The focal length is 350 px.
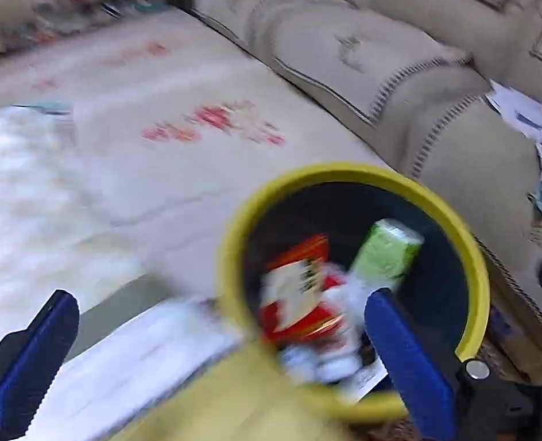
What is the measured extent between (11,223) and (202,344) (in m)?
0.15

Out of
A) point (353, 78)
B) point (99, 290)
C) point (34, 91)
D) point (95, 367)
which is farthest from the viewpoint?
point (34, 91)

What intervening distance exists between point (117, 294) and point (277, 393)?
9.9cm

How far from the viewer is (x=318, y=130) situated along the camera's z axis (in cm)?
111.4

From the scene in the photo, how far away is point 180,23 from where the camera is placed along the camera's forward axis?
5.742 ft

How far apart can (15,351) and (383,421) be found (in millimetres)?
202

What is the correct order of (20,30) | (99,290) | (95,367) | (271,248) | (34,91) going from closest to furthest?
(95,367) < (99,290) < (271,248) < (34,91) < (20,30)

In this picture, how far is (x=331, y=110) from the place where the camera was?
45.01 inches

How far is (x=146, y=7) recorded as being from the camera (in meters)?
1.85

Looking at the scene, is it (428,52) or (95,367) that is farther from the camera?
(428,52)

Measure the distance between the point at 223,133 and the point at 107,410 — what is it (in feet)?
3.34

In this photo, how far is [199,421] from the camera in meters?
0.14

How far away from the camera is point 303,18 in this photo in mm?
1127

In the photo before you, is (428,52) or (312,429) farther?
(428,52)

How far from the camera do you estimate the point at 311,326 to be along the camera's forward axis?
0.28 m

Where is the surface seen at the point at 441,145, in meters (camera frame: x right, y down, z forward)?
(0.426, -0.175, 0.784)

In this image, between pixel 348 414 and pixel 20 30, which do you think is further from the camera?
pixel 20 30

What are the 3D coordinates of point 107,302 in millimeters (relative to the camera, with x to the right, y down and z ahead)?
(-87, 45, 172)

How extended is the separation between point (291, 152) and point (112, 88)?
31.61 inches

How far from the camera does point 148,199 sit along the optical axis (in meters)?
0.89

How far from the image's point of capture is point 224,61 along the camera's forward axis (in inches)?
55.99

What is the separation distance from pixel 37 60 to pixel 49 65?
17.9cm

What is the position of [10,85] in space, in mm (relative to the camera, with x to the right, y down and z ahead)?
(-1288, -671, 1322)
